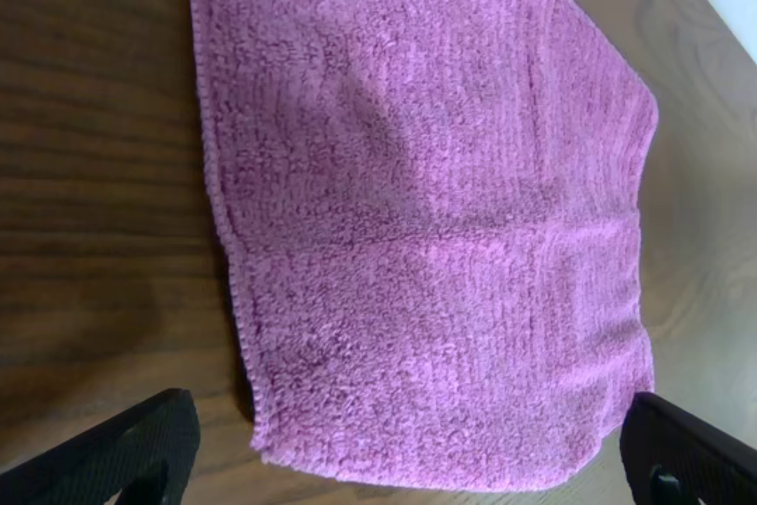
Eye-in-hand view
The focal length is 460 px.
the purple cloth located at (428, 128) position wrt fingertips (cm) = right: 1.0, up: 3.7 and forward: 11.5
